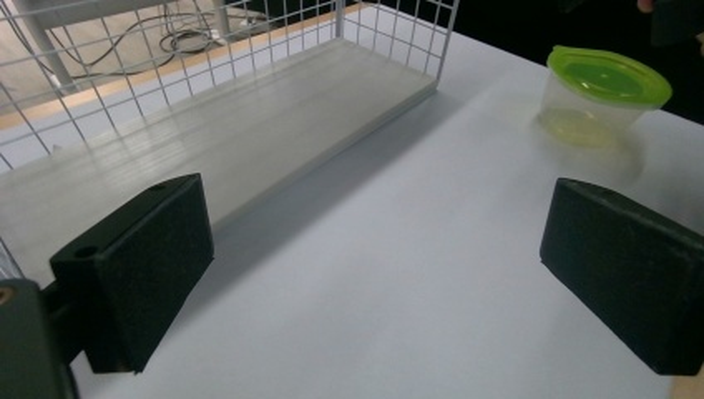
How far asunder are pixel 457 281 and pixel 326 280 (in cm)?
8.9

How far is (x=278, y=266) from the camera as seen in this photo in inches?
9.52

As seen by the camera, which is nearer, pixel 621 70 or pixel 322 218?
pixel 322 218

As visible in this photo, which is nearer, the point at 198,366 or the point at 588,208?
the point at 588,208

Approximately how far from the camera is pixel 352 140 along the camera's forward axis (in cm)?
32.9

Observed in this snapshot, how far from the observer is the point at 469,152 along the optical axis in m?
0.341

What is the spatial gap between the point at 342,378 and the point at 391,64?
13.63 inches

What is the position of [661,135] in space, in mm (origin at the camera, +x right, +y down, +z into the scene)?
(336, -70, 388)

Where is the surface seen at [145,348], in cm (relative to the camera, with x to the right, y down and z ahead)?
(-4.0, 2.8, 6.8)

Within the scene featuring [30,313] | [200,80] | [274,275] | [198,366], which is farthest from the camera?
[200,80]

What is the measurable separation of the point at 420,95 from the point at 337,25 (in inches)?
6.58

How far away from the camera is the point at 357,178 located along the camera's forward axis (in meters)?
0.306

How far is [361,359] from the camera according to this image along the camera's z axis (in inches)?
8.02

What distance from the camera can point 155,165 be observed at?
0.920 feet

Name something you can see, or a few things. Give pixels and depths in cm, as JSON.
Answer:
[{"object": "lime-green lid", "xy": [600, 98], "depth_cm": 30.5}]

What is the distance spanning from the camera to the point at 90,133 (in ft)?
1.017

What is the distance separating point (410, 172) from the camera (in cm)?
31.6

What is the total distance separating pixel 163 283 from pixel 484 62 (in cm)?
49.7
